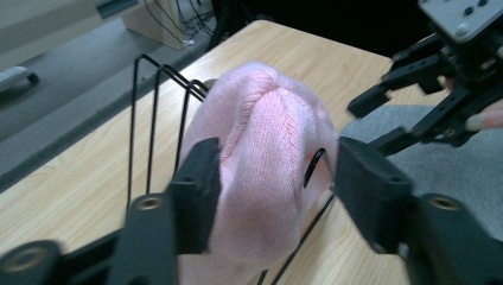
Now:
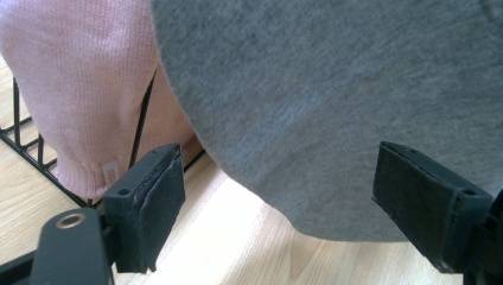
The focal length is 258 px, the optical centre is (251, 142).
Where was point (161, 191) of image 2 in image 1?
on the gripper
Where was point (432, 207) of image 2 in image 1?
on the gripper
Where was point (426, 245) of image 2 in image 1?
on the gripper
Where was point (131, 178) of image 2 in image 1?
on the gripper
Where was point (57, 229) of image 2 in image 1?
on the gripper
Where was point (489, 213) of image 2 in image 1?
on the gripper
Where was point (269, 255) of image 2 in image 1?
out of view
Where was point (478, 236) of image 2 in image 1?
on the gripper
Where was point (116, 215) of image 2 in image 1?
on the gripper
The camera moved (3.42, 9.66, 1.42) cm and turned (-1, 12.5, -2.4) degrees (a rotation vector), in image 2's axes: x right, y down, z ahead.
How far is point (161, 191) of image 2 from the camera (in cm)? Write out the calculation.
Same point in image 1: it moves with the camera, so can't triangulate
Depth ≈ 8.0 cm
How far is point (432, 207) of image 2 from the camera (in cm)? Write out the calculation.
Same point in image 1: it moves with the camera, so can't triangulate
Depth ≈ 6.8 cm
